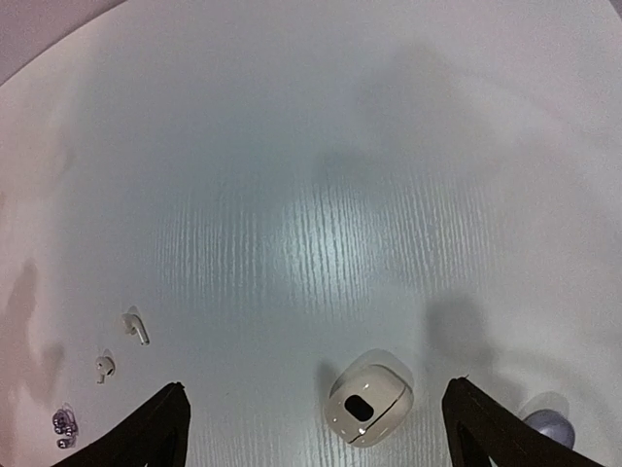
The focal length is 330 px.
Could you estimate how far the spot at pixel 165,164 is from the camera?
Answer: 10.4 inches
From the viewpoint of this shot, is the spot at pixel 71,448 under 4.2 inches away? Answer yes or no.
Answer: no
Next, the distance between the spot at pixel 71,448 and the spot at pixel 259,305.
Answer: 11.8 inches
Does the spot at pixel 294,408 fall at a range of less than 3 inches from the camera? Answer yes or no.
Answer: no
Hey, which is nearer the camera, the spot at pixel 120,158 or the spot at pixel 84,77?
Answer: the spot at pixel 120,158
